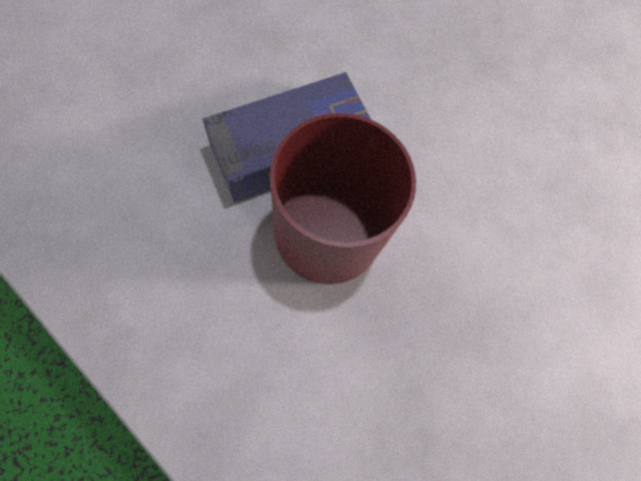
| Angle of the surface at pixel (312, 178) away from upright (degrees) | 1 |
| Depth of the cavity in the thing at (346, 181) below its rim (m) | 0.10 |
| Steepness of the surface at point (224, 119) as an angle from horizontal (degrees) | 0 |
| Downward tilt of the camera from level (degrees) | 71 |
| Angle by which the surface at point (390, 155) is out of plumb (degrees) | 0 |
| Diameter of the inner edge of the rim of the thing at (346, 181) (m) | 0.08 |
